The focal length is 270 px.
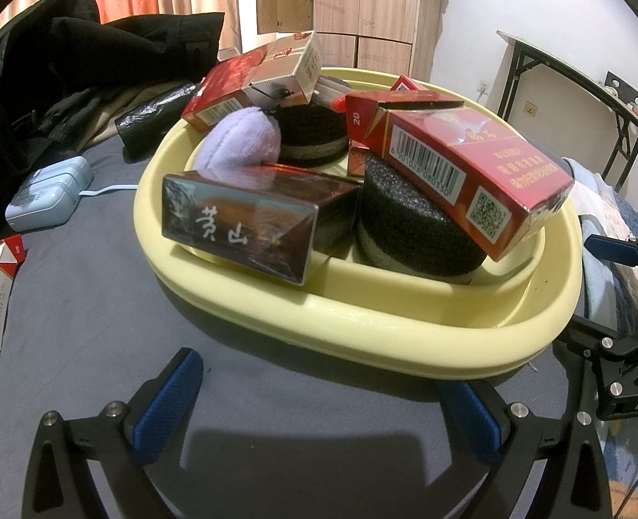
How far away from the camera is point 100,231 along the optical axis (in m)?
0.15

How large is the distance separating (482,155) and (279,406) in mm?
109

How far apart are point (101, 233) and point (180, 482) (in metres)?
0.17

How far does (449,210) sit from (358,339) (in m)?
0.05

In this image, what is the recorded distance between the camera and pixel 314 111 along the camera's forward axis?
14.0cm

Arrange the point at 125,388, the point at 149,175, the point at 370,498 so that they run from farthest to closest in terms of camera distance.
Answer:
the point at 149,175 → the point at 125,388 → the point at 370,498

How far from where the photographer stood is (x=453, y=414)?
8.2 centimetres

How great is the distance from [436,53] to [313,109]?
6.570ft

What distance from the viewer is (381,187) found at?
0.293 ft

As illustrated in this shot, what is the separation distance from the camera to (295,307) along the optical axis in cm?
7.2

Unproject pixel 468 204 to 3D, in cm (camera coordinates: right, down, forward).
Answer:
(4.3, -1.6, 7.0)

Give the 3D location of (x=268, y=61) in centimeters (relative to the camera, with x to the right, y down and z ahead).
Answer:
(-2.7, -11.1, 12.3)

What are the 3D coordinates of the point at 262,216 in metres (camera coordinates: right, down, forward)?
(-0.013, -0.010, 0.064)

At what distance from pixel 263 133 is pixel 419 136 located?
0.07m

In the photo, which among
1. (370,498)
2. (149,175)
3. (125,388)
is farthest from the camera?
(149,175)

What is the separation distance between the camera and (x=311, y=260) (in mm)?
66

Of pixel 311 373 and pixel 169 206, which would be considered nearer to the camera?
pixel 169 206

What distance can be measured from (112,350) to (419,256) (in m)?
0.14

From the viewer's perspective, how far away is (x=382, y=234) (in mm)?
96

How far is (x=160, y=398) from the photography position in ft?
0.22

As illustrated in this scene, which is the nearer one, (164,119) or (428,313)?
(428,313)

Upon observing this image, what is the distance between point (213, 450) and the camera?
0.253 feet
